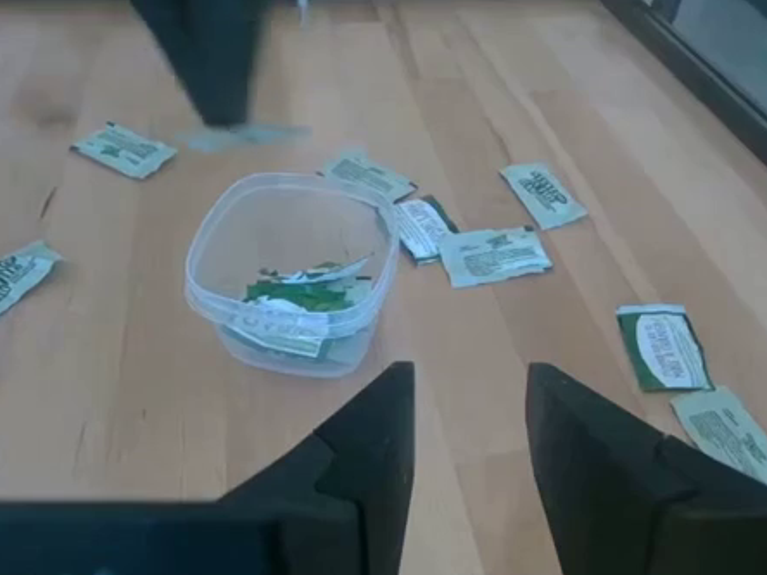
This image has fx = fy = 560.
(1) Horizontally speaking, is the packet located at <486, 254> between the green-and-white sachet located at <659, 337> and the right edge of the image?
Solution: no
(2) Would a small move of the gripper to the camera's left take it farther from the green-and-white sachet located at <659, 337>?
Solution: yes
